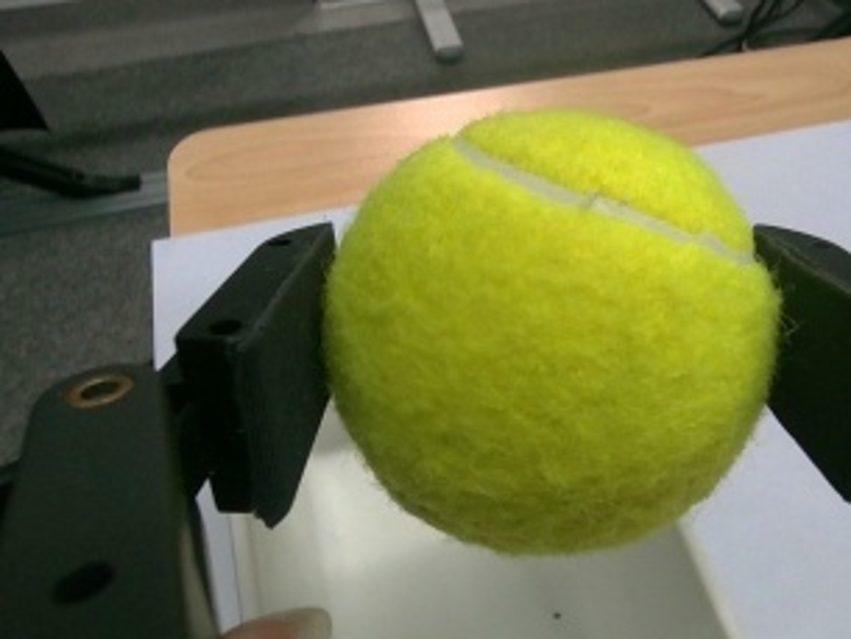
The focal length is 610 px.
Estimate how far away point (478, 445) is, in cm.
8.0
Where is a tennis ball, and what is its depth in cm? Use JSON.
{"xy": [553, 297], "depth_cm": 7.6}
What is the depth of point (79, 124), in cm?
129.7
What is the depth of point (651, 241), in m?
0.078
